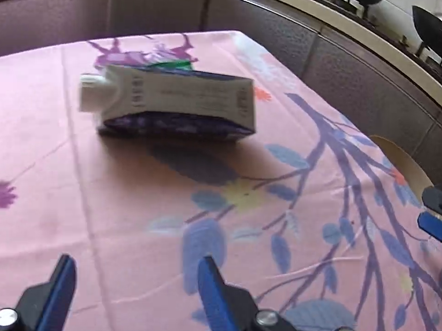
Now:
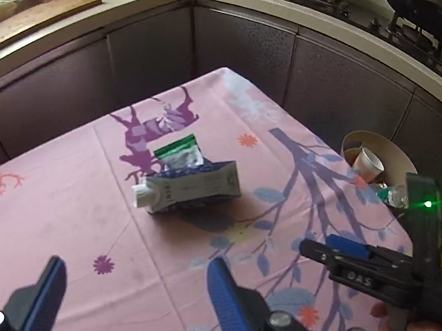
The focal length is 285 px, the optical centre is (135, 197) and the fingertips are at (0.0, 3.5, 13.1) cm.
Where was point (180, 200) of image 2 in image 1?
[155, 110]
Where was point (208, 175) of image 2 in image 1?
[208, 84]
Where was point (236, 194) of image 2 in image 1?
[248, 126]
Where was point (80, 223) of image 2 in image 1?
out of view
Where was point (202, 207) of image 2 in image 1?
[189, 135]
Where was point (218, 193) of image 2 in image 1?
[219, 115]
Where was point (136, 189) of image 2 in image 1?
[84, 78]
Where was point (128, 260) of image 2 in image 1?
[43, 195]
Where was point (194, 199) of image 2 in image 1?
[179, 113]
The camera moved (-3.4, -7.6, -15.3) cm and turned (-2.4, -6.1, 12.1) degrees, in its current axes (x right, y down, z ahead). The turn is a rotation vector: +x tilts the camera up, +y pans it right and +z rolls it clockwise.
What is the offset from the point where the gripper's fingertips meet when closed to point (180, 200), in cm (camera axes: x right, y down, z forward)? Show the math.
Match in image 1: (155, 110)
Lens distortion: small
Without the rotation = (155, 110) rotated by (2.4, 6.1, -12.1) degrees = (166, 90)
Disparity in y = 90 − 200 = -110 px
Pixels from centre = 90 − 197 = -107 px
Depth = (focal length × move down − pixels from centre × move ahead) ÷ disparity = (285 × (-7.6) − (-107) × (-15.3)) ÷ (-110) = (-2166 − 1637.1) ÷ (-110) = -3803.1 ÷ (-110) = 34.6 cm
Right of the camera = (x − centre x) × depth ÷ focal length = (180 − 135) × 34.6 ÷ 285 = 5.5 cm
Down from the camera = (y − centre y) × depth ÷ focal length = (200 − 197) × 34.6 ÷ 285 = 0.4 cm
Offset = (right, down, depth) − fingertips = (5.5, 0.4, 34.6) − (0.0, 3.5, 13.1) = (5.5, -3.1, 21.5) cm
Between the fingers? no
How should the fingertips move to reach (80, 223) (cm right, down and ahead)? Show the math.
Match in image 1: out of view, so can't triangulate
Estimated depth ≈ 38.7 cm
Right of the camera = (x − centre x) × depth ÷ focal length = (80 − 135) × 38.7 ÷ 285 = -7.5 cm
Down from the camera = (y − centre y) × depth ÷ focal length = (223 − 197) × 38.7 ÷ 285 = 3.5 cm
Offset = (right, down, depth) − fingertips = (-7.5, 3.5, 38.7) − (0.0, 3.5, 13.1) = (-7.5, 0.0, 25.6) cm
Between the fingers? no
